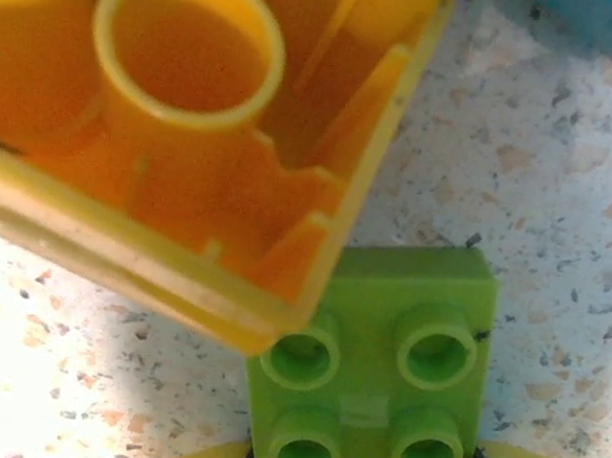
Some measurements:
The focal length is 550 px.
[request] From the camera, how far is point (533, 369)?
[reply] 8 cm
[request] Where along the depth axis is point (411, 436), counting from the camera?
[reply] 7 cm
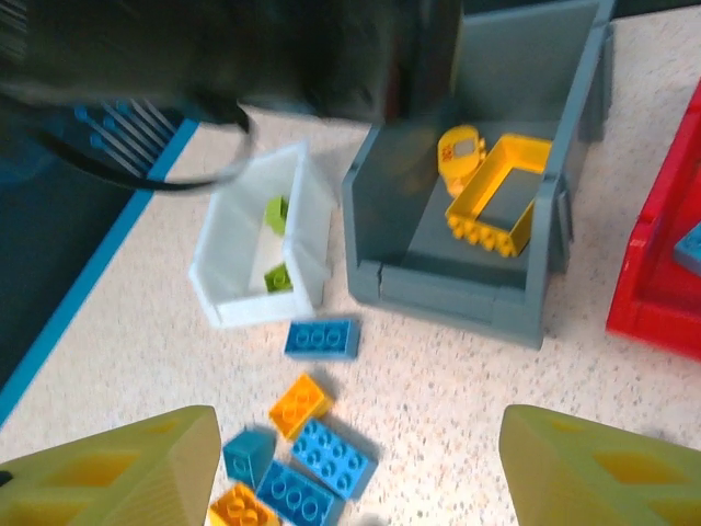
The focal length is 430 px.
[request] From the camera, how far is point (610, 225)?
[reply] 34 cm
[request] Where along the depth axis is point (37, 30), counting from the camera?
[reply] 9 cm
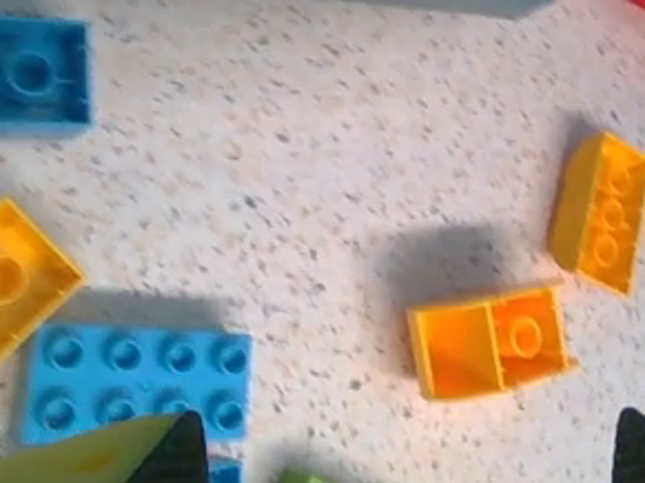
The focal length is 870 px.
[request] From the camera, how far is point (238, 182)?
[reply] 30 cm
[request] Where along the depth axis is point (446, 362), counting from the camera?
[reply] 30 cm
